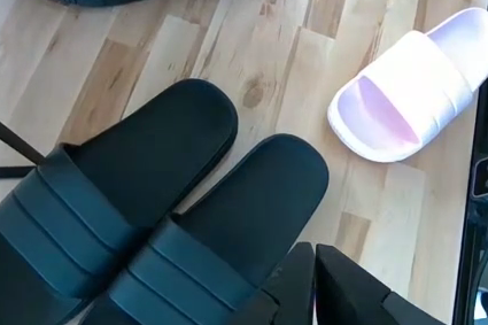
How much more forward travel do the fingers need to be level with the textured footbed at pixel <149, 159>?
In the pointing direction, the distance still to close between the jaws and the textured footbed at pixel <149, 159> is 0.201 m.
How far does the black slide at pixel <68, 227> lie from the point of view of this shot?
The range from the camera to the black slide at pixel <68, 227> is 0.258 m.
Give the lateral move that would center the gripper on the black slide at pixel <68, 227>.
Centering the tool tip on the black slide at pixel <68, 227> calls for a sideways translation of 0.163 m left.
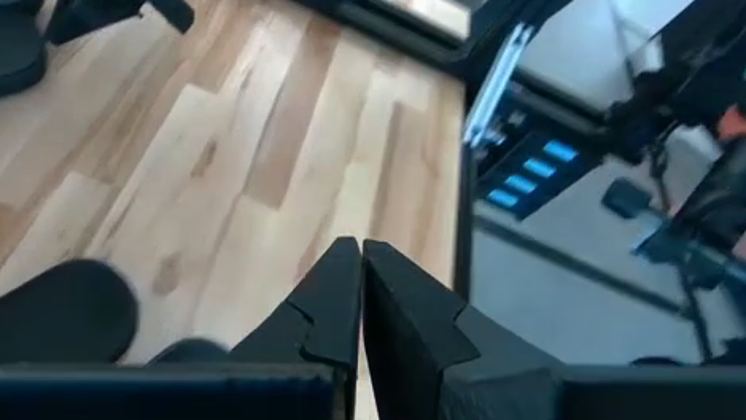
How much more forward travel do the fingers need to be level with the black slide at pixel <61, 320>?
In the pointing direction, the distance still to close between the jaws and the black slide at pixel <61, 320> is 0.184 m.
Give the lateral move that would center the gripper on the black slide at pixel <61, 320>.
Centering the tool tip on the black slide at pixel <61, 320> calls for a sideways translation of 0.181 m left.
